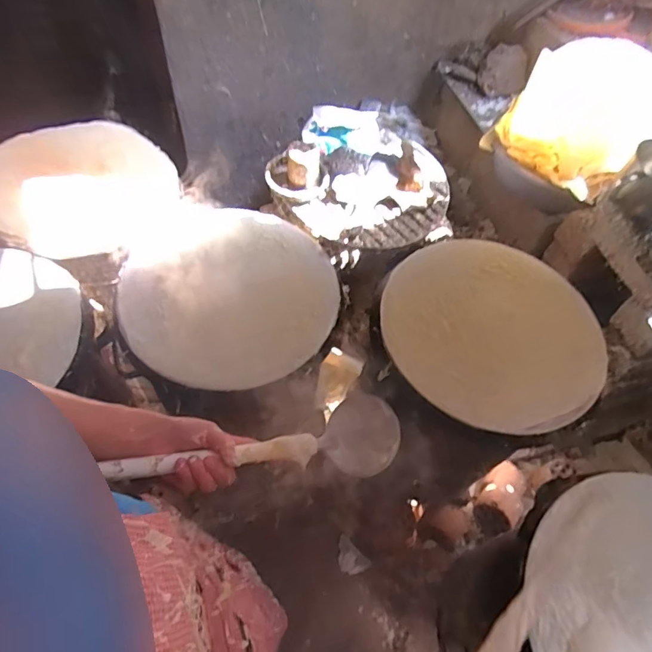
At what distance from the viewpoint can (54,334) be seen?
0.735 m

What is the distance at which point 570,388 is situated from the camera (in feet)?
2.432

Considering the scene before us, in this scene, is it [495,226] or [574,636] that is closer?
[574,636]

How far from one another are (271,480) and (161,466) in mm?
947

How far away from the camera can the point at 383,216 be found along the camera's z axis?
98.5cm

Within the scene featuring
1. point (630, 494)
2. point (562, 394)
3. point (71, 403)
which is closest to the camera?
point (71, 403)

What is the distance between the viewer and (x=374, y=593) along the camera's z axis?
1.266m

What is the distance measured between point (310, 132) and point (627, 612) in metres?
1.001

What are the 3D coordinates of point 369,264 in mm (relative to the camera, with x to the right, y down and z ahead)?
(105, -148, 1103)

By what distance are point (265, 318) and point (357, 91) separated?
3.782 ft

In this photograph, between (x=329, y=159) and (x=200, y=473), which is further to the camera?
(x=329, y=159)

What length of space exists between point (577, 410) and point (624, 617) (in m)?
0.277

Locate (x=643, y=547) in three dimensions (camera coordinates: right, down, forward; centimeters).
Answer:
(42.5, 29.7, 61.6)

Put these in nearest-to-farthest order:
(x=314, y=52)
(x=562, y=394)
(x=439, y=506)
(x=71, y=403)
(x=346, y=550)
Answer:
(x=71, y=403)
(x=562, y=394)
(x=439, y=506)
(x=346, y=550)
(x=314, y=52)

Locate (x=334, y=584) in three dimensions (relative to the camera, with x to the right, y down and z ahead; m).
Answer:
(0.022, 0.715, 1.271)

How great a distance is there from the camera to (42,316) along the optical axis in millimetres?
750

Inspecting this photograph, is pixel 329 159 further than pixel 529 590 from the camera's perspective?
Yes

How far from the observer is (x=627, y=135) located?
1.056 m

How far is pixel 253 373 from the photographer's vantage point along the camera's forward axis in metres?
0.713

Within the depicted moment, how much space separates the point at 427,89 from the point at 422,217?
82.5cm

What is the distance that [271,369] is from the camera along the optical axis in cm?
71.9

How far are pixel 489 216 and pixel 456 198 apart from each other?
12.9cm

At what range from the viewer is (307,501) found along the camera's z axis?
53.78 inches
